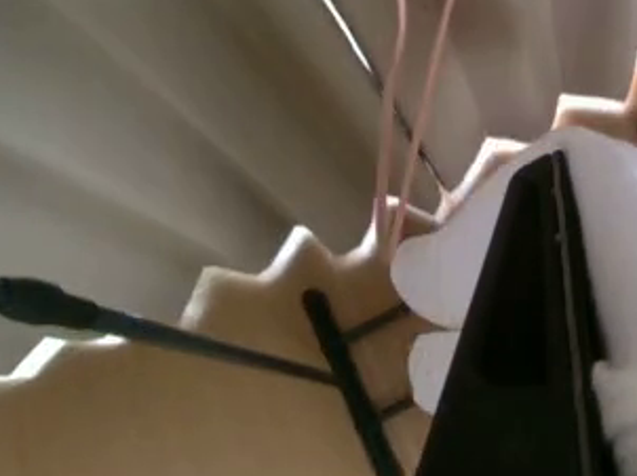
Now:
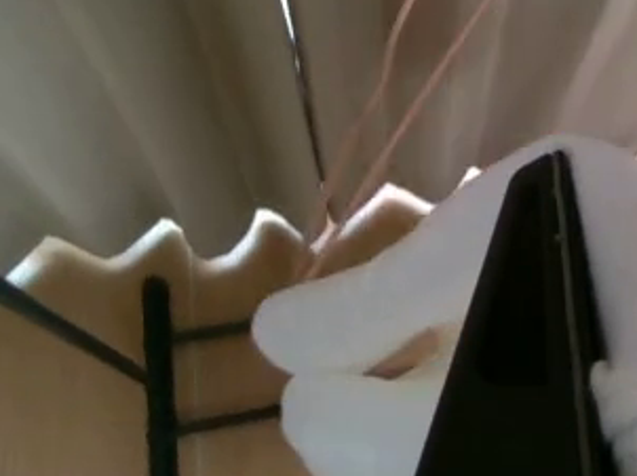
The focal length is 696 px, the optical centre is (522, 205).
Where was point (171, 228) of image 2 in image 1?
[304, 233]
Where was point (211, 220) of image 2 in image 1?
[335, 218]
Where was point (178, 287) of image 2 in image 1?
[331, 289]
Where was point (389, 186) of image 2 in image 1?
[489, 140]
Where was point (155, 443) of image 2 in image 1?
[364, 432]
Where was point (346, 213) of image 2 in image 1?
[457, 178]
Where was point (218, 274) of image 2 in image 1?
[359, 265]
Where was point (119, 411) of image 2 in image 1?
[324, 413]
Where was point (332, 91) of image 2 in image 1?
[399, 61]
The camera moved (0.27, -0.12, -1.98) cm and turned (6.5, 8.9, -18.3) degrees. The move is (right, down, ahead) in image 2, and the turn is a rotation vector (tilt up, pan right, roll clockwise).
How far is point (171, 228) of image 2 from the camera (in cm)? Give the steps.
Match in image 1: (304, 233)
Lens distortion: small
With the camera's turn undone = (304, 233) rotated by (-6.5, -8.9, 18.3) degrees = (168, 223)
Disparity in y = 223 - 228 = -5 px, too small to triangulate
Depth by eye ≈ 132.4 cm
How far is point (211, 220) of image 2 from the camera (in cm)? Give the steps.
Match in image 1: (335, 218)
Lens distortion: small
With the camera's turn undone = (335, 218) rotated by (-6.5, -8.9, 18.3) degrees = (207, 218)
Disparity in x = 207 - 211 = -4 px, too small to triangulate
Depth by eye ≈ 122.5 cm
